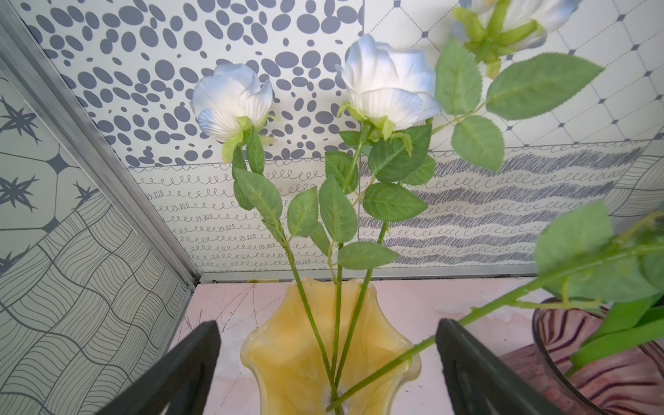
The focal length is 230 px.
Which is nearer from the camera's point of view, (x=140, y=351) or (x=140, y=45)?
(x=140, y=45)

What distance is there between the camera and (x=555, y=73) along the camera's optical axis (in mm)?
152

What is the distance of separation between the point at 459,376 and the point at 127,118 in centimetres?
44.1

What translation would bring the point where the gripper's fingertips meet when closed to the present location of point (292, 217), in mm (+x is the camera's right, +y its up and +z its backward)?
(-34, 37, -130)

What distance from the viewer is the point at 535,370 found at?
8.96 inches

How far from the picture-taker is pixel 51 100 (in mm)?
286

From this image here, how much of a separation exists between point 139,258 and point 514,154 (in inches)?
25.80

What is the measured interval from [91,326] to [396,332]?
0.438 m

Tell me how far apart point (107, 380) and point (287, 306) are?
14.69 inches

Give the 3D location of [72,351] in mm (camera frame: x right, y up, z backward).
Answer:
(-350, -193, -320)

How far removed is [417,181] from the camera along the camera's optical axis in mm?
206

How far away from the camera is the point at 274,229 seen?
238 millimetres

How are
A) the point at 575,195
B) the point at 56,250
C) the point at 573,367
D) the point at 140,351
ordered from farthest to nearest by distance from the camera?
the point at 140,351 → the point at 575,195 → the point at 56,250 → the point at 573,367

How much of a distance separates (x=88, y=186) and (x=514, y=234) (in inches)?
28.99

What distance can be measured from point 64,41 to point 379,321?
454 millimetres

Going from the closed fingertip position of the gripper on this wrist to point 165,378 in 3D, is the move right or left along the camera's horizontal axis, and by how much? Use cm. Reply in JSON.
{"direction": "left", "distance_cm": 4.6}

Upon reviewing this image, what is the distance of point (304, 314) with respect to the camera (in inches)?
9.74

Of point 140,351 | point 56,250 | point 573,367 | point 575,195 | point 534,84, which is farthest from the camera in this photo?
point 140,351

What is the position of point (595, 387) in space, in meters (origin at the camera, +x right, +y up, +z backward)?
(0.253, -0.164, -0.220)

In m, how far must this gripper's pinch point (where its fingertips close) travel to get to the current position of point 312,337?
0.191

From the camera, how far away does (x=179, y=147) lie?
0.354m

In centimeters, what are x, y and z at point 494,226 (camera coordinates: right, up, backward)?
(31.6, -4.3, -44.2)

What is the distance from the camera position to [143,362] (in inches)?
16.85

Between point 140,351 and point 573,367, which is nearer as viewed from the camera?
point 573,367

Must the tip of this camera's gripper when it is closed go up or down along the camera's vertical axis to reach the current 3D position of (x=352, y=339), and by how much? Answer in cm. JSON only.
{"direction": "down", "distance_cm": 9.1}

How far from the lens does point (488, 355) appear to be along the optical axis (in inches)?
2.87
